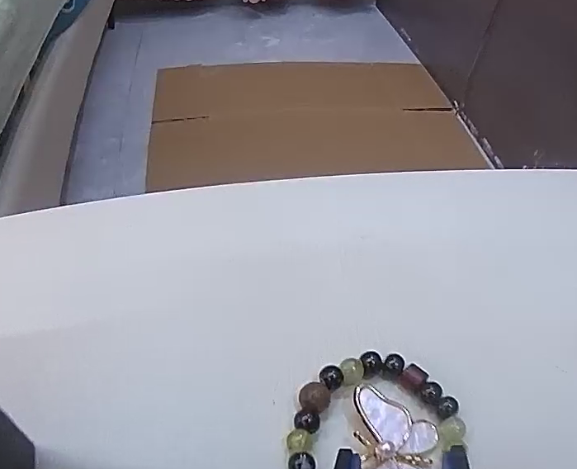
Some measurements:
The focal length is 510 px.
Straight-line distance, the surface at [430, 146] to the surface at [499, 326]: 91.2 centimetres.
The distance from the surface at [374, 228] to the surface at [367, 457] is 9.9 centimetres.
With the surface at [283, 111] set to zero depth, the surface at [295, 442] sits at -95.4 centimetres.
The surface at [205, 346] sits 16.8 centimetres from the camera.
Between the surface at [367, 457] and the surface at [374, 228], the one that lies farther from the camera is the surface at [374, 228].
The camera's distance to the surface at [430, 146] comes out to 103.7 centimetres.
